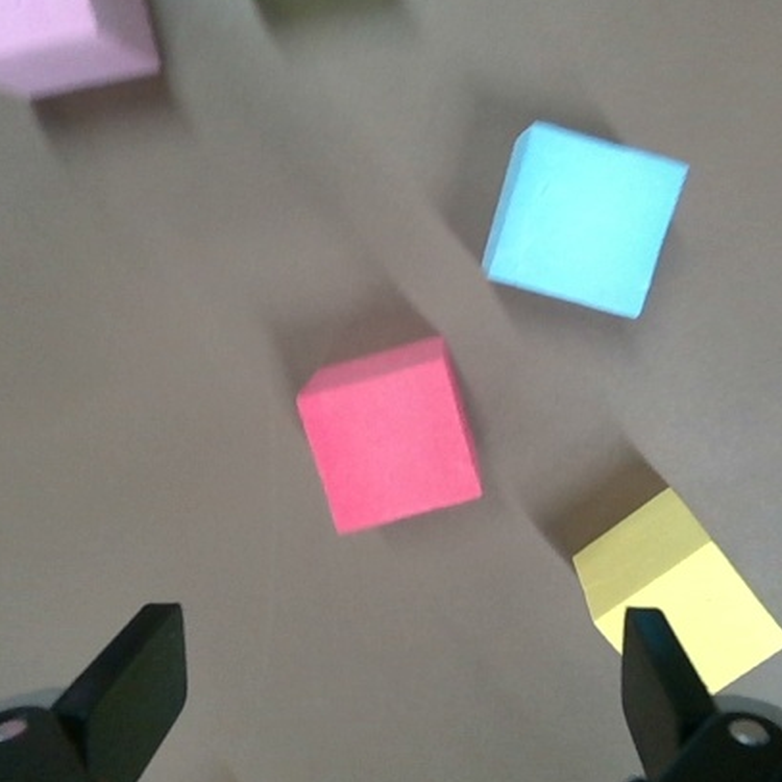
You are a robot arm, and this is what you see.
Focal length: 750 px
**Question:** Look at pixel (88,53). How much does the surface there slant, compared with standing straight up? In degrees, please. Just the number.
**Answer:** 3

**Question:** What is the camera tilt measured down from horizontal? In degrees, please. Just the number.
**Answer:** 76

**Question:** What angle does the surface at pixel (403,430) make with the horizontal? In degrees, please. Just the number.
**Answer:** 1

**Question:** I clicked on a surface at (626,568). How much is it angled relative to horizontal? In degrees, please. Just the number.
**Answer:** 88

